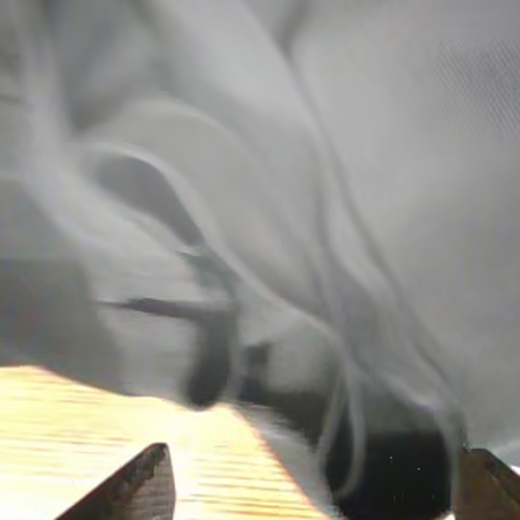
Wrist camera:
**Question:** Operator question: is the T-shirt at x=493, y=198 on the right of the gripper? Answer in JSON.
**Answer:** {"answer": true}

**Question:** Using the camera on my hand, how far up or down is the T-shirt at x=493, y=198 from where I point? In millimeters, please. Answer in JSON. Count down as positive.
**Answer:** {"down_mm": -35}

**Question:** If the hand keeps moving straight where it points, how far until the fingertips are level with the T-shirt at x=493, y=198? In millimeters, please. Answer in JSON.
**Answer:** {"answer_mm": 53}

